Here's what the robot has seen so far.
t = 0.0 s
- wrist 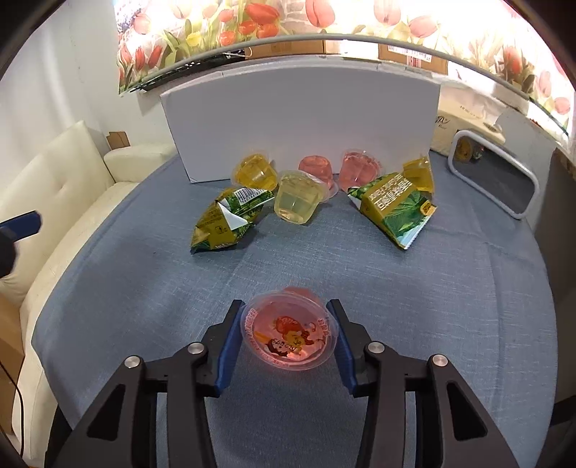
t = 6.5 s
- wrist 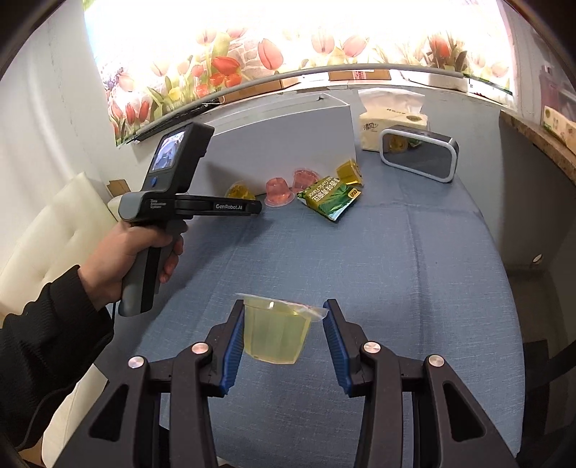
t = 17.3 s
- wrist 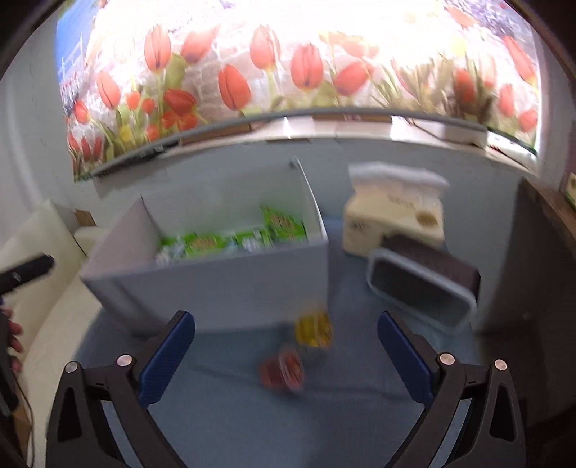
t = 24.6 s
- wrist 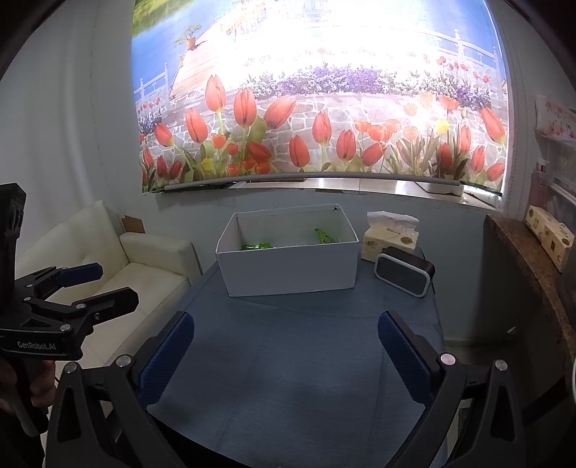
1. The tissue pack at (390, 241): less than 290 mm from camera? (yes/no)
No
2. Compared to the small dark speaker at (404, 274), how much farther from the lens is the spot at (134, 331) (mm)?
281
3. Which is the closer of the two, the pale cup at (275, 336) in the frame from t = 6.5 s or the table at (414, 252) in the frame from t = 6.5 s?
pale cup
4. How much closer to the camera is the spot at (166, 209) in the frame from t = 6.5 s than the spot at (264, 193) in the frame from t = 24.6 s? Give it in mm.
587
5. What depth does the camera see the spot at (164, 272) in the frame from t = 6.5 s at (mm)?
221
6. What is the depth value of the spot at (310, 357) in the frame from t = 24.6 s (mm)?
341
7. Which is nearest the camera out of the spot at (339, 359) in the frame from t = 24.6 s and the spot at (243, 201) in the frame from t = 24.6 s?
spot at (339, 359) in the frame from t = 24.6 s
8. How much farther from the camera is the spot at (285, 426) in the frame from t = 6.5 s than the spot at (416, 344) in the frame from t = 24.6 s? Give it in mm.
52
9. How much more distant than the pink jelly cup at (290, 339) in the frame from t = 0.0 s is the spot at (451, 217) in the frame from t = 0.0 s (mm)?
72
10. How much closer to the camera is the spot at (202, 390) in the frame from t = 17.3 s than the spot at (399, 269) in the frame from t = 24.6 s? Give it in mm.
238
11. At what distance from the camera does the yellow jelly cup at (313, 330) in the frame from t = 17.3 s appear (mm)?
207
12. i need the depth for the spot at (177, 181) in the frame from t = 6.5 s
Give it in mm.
190
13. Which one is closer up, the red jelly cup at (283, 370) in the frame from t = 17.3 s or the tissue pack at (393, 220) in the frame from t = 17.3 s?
red jelly cup
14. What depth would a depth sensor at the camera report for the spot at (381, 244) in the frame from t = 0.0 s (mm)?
148
